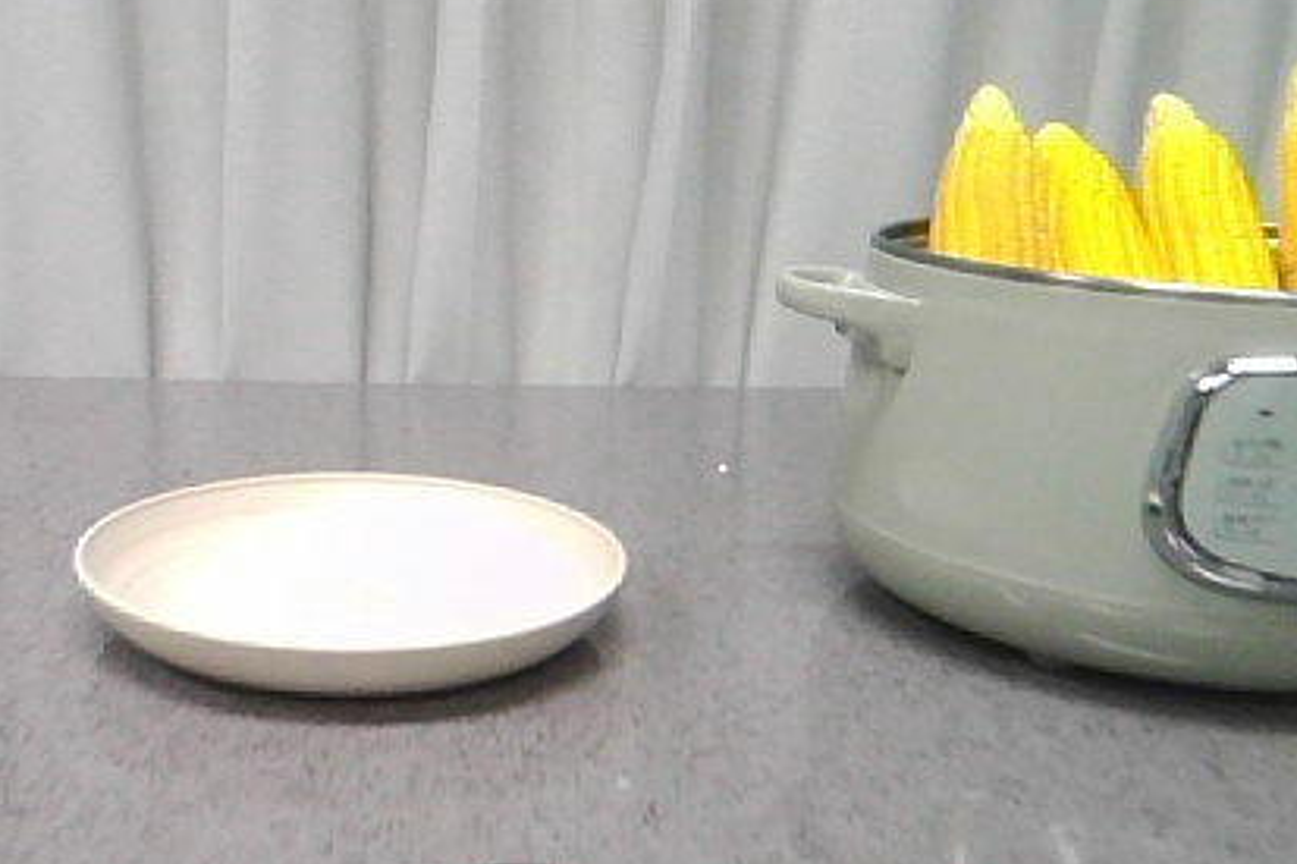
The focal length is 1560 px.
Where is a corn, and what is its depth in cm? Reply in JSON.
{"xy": [1157, 190], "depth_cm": 62.9}
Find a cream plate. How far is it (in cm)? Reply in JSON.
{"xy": [350, 573], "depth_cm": 59.6}
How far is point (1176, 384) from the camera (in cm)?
47.0
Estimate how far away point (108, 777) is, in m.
0.450
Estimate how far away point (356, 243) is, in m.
0.938
